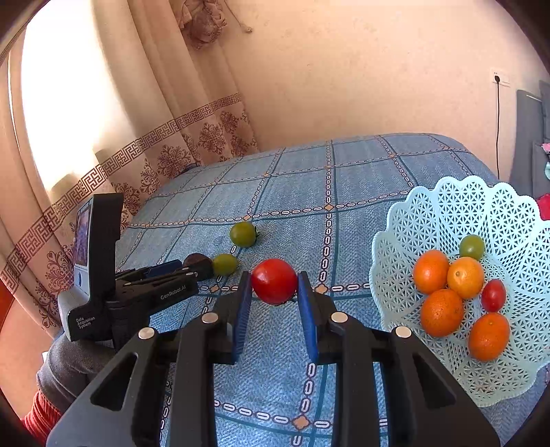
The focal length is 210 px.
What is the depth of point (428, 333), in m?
0.113
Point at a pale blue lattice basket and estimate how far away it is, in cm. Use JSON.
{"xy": [432, 219], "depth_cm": 17.7}
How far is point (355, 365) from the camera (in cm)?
5.0
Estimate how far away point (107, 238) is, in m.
0.125
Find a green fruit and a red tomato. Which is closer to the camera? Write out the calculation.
Green fruit: pixel (243, 231), depth ~ 26.9 cm
Red tomato: pixel (274, 278), depth ~ 11.7 cm
Depths: 11.7 < 26.9
Closer to the camera: red tomato
